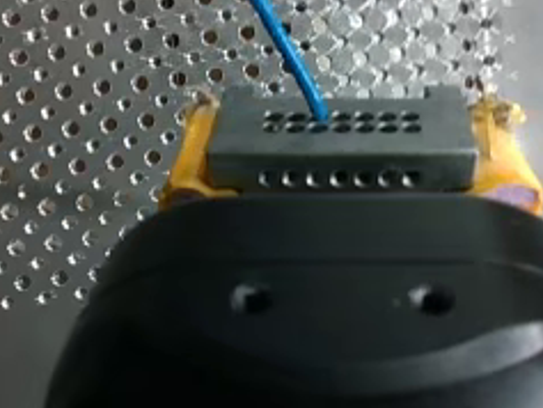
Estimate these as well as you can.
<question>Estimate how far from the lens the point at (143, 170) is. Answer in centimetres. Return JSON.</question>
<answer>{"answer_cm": 38.0}</answer>
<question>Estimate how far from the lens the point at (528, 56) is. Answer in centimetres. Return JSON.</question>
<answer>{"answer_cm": 37.3}</answer>
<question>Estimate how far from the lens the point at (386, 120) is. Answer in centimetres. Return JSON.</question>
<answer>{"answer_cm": 12.6}</answer>
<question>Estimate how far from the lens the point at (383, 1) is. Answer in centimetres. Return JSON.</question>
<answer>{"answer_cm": 36.8}</answer>
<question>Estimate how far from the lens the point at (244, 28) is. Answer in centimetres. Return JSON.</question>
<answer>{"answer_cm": 37.3}</answer>
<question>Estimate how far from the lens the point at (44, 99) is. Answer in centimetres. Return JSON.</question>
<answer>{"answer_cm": 37.5}</answer>
